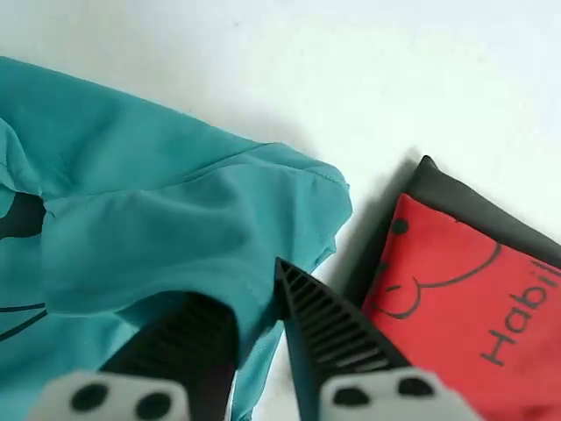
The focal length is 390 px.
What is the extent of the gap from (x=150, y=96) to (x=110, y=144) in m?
0.041

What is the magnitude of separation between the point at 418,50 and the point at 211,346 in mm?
210

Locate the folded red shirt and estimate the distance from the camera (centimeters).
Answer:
[456,290], 20.3 centimeters

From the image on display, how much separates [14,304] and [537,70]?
316mm

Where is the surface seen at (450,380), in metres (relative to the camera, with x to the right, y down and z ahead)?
(0.081, 0.086, 0.201)

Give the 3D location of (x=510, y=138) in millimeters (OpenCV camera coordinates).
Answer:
(136, -45, 244)

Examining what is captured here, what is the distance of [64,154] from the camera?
180 millimetres

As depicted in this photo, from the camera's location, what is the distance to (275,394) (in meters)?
0.224

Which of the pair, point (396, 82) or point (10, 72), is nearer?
point (10, 72)

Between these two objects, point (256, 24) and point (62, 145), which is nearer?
point (62, 145)

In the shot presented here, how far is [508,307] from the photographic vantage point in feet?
0.682

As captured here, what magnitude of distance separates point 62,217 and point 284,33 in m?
0.146

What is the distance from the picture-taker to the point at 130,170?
18.2 centimetres

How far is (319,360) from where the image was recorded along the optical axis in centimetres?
8.7

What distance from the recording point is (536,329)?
211mm

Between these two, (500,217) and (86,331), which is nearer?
(86,331)

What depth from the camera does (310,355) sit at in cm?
8.9

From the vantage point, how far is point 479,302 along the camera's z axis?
8.08 inches
